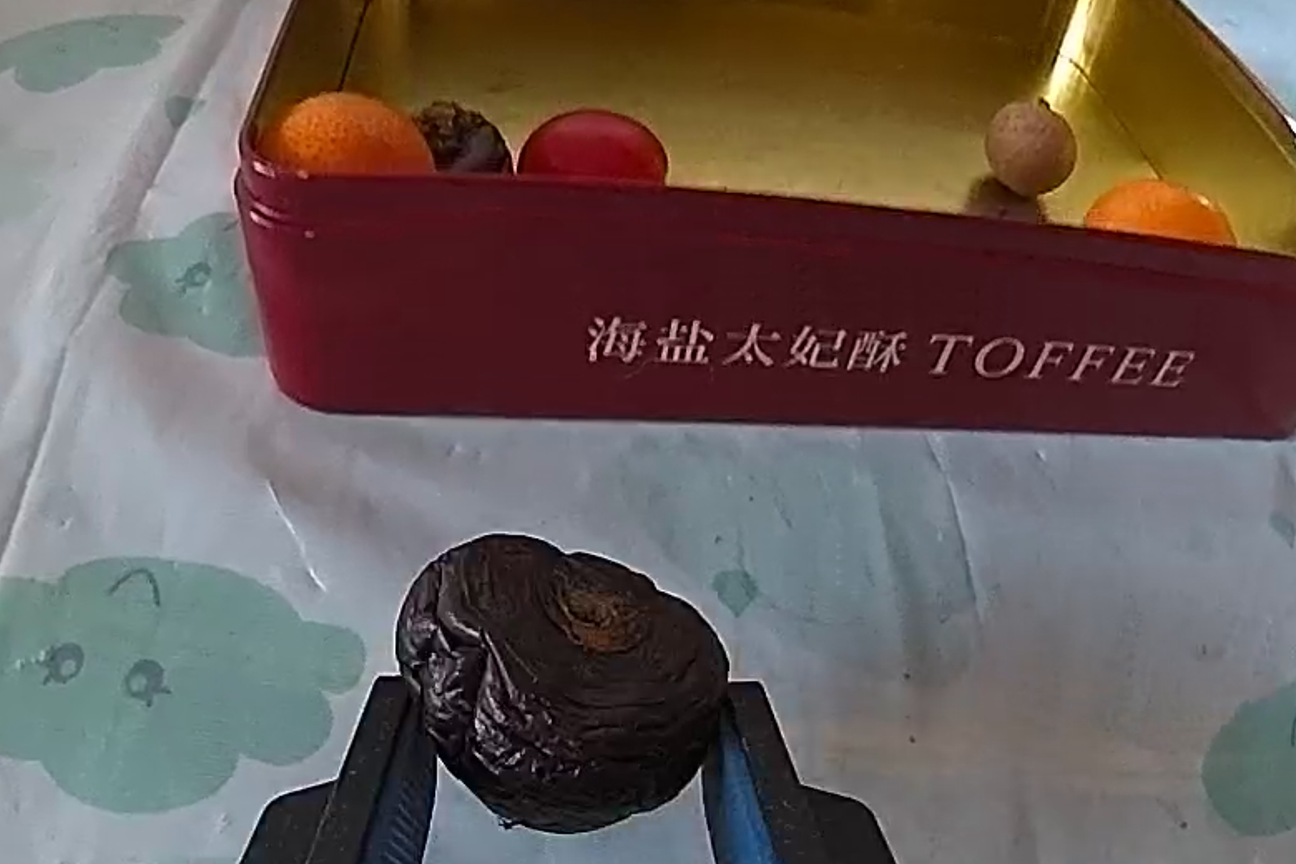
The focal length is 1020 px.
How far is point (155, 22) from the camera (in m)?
0.281
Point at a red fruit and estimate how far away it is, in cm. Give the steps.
Position in the image: (594, 145)
Edges: (524, 144), (664, 148)
Span in the image = √((664 − 524)² + (148 − 144)²) = 140 px
True span ≈ 2.9 cm
Distance from the camera = focal length × true span ÷ span in the image = 1020 × 2.9 ÷ 140 = 21.1 cm
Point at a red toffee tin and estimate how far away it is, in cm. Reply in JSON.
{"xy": [810, 348], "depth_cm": 17.3}
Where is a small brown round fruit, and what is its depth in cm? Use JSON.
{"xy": [1029, 140], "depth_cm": 23.1}
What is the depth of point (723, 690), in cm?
11.1
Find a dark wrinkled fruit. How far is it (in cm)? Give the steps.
Position in the image: (560, 672)
Edges: (396, 647), (716, 736)
Span in the image = √((716 − 396)² + (736 − 647)²) = 332 px
True span ≈ 3.6 cm
Distance from the camera = focal length × true span ÷ span in the image = 1020 × 3.6 ÷ 332 = 11.1 cm
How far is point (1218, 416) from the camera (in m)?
0.189
